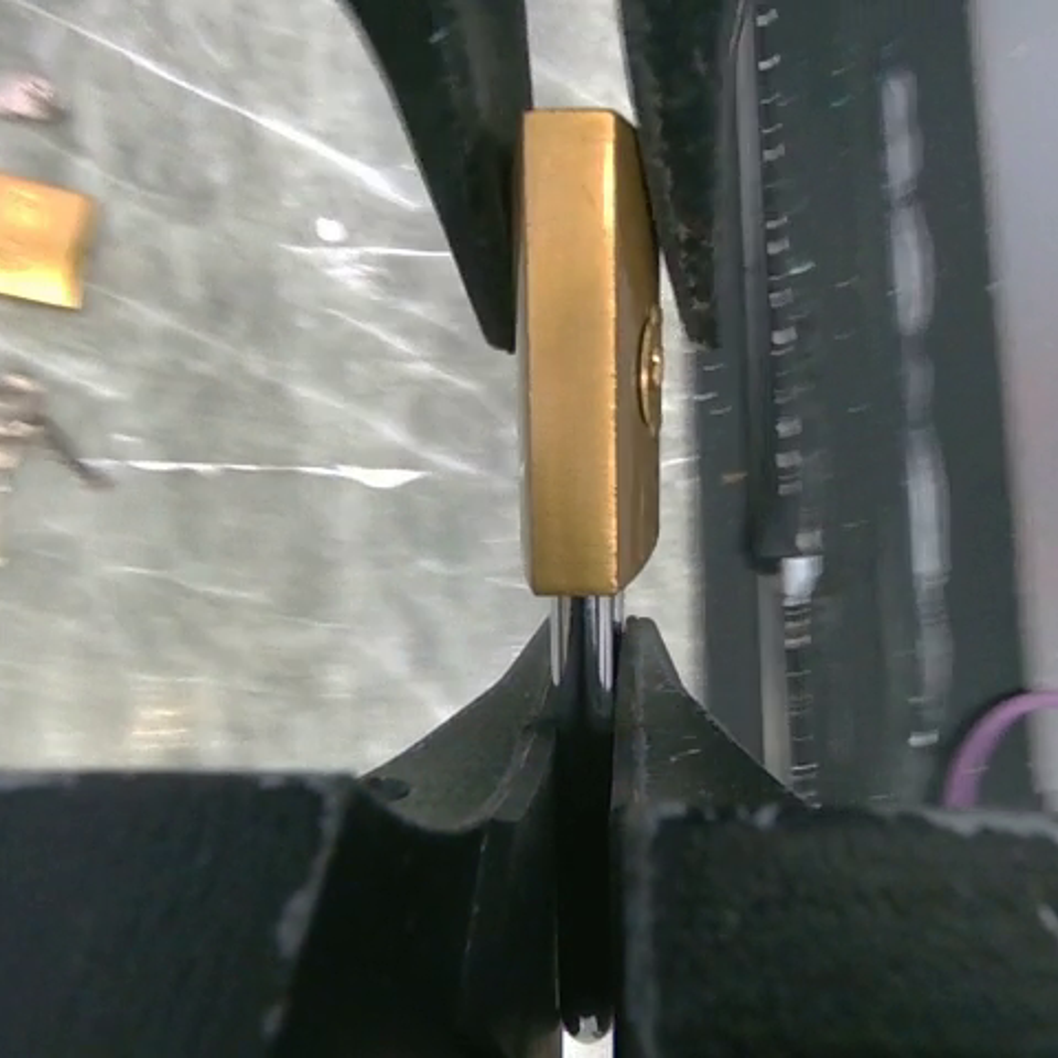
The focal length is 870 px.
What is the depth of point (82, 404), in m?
0.264
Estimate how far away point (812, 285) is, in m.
0.364
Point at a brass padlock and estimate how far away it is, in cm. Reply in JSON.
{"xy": [18, 243], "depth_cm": 25.4}
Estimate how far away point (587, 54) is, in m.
0.339
